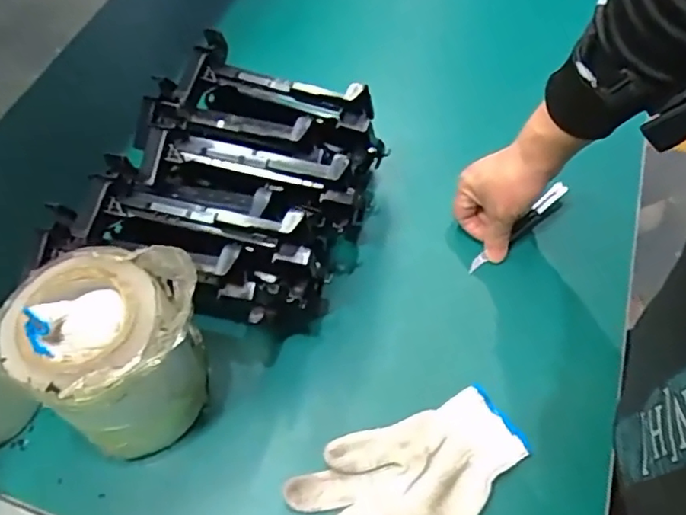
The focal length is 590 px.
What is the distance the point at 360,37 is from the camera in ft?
3.363

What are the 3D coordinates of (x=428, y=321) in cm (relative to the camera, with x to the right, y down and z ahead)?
(8.6, 6.4, 60.1)

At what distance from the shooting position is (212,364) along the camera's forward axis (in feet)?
1.908

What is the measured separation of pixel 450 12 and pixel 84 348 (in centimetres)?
90.6

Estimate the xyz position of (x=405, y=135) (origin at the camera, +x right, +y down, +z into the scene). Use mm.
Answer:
(127, -248, 1205)

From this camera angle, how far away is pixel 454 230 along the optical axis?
2.157ft

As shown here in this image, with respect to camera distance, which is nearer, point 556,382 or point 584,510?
point 584,510

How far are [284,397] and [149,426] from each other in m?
0.126

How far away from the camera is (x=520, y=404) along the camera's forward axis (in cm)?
53.9

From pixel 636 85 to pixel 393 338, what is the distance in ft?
1.002

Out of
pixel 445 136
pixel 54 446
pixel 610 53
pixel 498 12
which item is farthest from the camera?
pixel 445 136

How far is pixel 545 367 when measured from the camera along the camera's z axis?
56.7 cm

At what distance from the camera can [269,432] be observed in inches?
21.44

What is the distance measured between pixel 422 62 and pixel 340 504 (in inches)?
33.96

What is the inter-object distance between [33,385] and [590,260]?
53.8 centimetres

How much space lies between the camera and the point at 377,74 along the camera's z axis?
1.101 meters

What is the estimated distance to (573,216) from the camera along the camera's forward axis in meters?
0.662

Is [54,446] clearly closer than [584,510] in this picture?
No

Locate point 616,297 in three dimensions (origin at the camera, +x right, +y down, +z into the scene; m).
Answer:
(0.279, 0.041, 0.611)

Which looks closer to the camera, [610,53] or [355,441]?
[610,53]

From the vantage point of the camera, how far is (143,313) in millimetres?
434

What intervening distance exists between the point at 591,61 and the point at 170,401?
1.417 feet

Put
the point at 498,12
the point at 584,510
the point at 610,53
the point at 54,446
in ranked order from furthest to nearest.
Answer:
the point at 498,12, the point at 54,446, the point at 584,510, the point at 610,53
